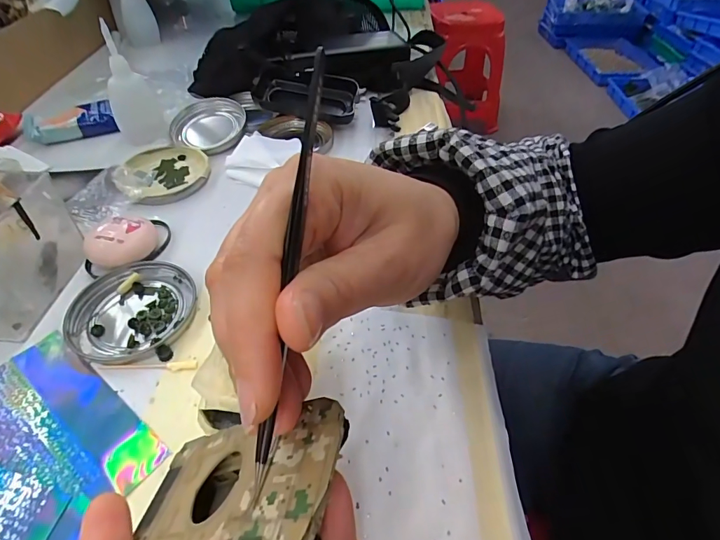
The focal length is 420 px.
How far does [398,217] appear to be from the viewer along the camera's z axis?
0.152m

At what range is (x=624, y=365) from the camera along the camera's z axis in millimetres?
452

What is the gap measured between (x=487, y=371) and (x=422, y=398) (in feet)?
0.149

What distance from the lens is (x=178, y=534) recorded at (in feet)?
0.474

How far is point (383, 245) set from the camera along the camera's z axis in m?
0.147

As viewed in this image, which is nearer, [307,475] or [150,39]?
[307,475]

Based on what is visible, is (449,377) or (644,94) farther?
(644,94)

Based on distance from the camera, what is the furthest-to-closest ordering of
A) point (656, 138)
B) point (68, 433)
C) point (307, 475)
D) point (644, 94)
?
point (644, 94) > point (656, 138) > point (68, 433) > point (307, 475)

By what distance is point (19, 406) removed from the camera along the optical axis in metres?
0.238

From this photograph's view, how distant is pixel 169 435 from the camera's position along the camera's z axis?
0.756 feet

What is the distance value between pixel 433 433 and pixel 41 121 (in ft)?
1.610

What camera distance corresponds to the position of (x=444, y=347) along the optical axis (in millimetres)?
266

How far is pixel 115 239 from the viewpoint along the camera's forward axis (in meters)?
0.298

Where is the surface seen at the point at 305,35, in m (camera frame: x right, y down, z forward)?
(-0.082, -0.351, 0.610)

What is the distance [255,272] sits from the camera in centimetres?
11.7

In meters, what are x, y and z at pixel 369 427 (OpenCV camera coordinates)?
(0.005, 0.086, 0.234)

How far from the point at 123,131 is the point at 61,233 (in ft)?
0.529

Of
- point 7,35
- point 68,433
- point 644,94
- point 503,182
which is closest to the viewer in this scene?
point 503,182

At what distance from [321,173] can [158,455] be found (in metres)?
0.180

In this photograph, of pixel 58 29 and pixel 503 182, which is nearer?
pixel 503 182

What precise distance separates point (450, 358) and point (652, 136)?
8.12 inches

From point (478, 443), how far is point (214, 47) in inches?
20.02

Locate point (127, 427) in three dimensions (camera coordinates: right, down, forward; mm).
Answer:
(-127, 85, 231)
